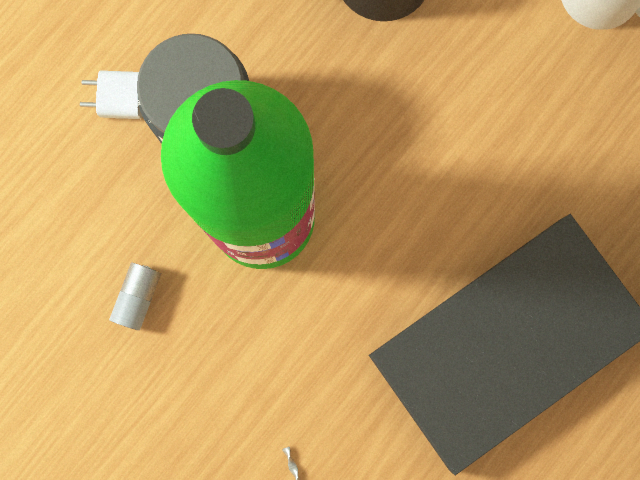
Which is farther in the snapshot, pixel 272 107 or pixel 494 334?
pixel 494 334

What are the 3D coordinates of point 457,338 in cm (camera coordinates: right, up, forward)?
(10.8, -7.7, 69.4)

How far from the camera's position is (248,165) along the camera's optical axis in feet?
1.515

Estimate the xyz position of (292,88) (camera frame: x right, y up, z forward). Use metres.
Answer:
(-0.023, 0.129, 0.754)

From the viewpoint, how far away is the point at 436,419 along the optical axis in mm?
686

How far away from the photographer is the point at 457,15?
763 millimetres

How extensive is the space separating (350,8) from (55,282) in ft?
1.118

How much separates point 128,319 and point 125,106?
175mm

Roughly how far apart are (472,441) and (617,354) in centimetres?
13.3

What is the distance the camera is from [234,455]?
0.715 meters

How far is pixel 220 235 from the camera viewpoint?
1.782 ft

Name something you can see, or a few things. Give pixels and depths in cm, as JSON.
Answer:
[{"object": "charger", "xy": [115, 95], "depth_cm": 73.0}, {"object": "box", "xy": [510, 343], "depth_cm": 69.4}]

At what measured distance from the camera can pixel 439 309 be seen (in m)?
0.697

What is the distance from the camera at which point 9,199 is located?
741 mm

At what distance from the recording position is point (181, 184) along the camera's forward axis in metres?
0.492

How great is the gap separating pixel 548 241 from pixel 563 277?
3.1 centimetres

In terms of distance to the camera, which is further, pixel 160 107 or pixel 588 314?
pixel 588 314

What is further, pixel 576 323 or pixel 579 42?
pixel 579 42
